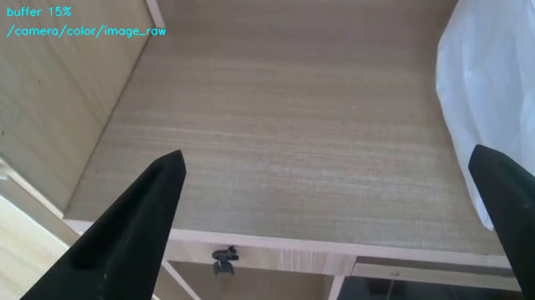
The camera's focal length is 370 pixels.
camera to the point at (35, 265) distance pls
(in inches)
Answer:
18.2 inches
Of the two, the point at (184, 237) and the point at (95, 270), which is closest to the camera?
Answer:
The point at (95, 270)
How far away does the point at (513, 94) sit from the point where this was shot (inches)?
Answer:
13.0 inches
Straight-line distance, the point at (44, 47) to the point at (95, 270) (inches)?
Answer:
13.1 inches
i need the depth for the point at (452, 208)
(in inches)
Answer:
14.2 inches
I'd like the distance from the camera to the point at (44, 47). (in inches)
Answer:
13.6 inches
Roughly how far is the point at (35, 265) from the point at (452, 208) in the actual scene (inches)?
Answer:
19.6 inches
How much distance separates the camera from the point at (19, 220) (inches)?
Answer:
13.9 inches
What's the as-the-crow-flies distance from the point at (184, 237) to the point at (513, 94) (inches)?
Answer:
13.6 inches
